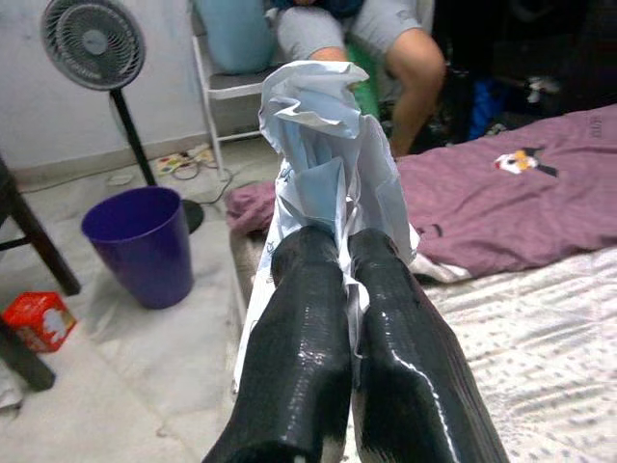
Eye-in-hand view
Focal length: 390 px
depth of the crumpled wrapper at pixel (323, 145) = 97 mm
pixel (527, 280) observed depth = 579 mm
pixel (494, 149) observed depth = 887 mm
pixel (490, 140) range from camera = 928 mm
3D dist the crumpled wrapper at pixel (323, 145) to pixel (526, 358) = 491 mm
